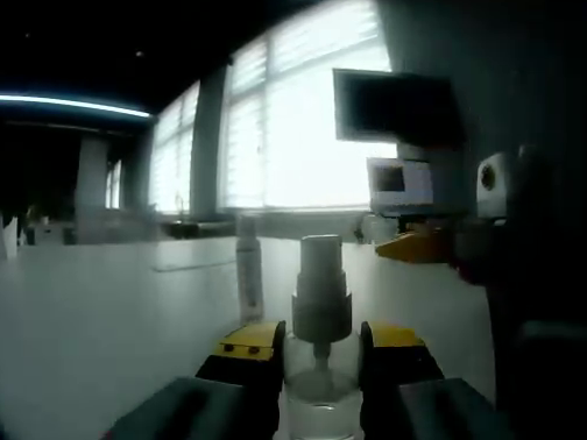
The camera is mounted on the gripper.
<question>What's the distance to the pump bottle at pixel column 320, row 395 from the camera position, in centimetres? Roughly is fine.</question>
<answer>Roughly 8 cm from the viewpoint.</answer>
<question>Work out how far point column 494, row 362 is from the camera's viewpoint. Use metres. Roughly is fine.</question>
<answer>Point column 494, row 362 sits about 0.12 m away.</answer>
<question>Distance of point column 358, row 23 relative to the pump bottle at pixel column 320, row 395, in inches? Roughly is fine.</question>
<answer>approx 83 in</answer>
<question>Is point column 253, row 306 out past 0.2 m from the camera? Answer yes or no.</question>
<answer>yes</answer>
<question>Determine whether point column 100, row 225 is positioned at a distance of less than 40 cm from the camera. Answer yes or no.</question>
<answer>no</answer>
